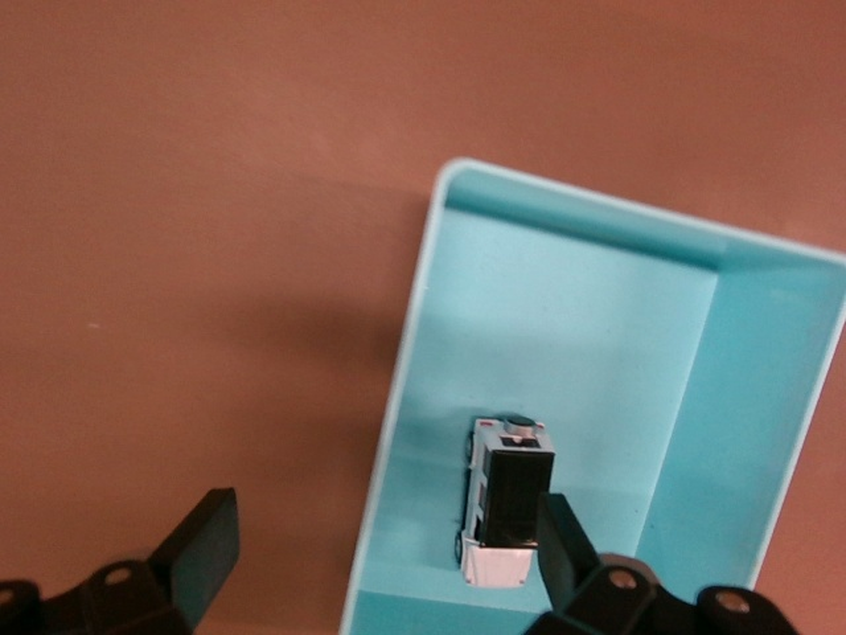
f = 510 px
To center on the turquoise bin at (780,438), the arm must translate right.
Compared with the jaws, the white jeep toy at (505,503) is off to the right.
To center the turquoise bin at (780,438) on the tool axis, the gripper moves 23.1 cm right and 3.1 cm down.
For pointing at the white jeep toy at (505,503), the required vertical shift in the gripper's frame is down.
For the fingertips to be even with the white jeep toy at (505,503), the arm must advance 15.9 cm.
